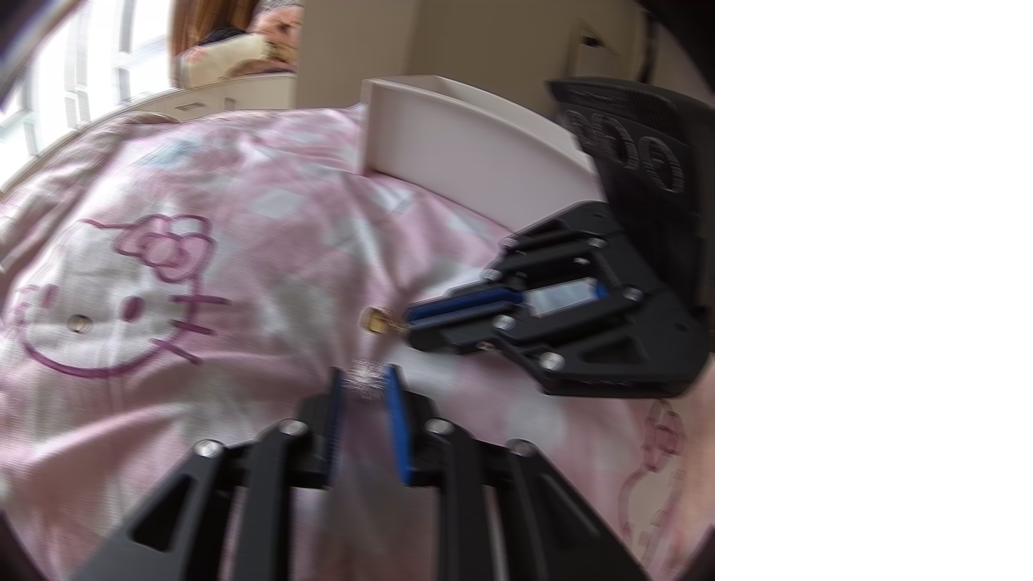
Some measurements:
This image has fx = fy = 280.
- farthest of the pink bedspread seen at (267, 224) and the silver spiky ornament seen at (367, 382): pink bedspread
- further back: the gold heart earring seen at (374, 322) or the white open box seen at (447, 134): white open box
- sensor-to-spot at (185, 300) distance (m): 0.121
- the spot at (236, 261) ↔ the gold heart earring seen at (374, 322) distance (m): 0.085
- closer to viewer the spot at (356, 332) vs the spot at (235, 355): spot at (235, 355)
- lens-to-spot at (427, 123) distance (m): 0.186
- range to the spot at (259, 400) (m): 0.101
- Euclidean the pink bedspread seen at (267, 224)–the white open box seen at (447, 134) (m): 0.160
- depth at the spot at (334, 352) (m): 0.123
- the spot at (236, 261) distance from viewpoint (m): 0.145
